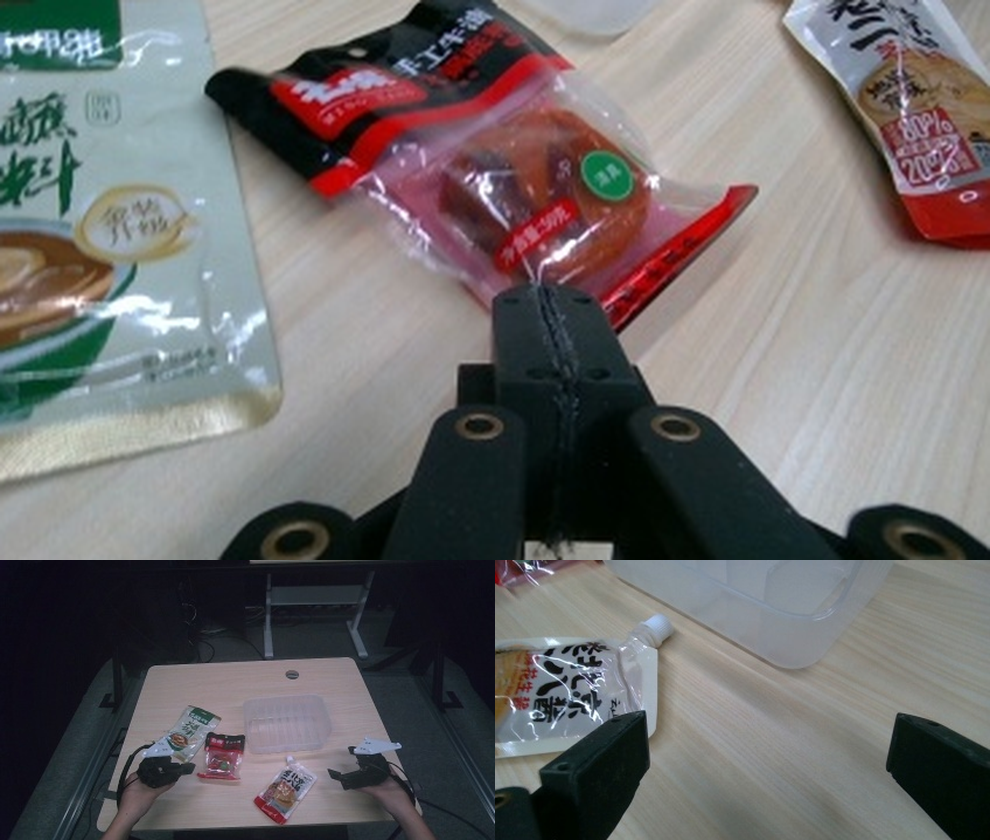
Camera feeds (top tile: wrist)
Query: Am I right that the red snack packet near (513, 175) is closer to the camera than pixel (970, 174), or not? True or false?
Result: true
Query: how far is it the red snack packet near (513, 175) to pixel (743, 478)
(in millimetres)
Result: 123 mm
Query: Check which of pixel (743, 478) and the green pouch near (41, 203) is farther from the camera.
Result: the green pouch near (41, 203)
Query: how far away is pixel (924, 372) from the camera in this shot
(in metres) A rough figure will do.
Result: 0.19 m
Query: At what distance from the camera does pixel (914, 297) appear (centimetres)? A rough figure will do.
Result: 20 cm
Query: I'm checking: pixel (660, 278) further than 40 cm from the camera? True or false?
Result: false
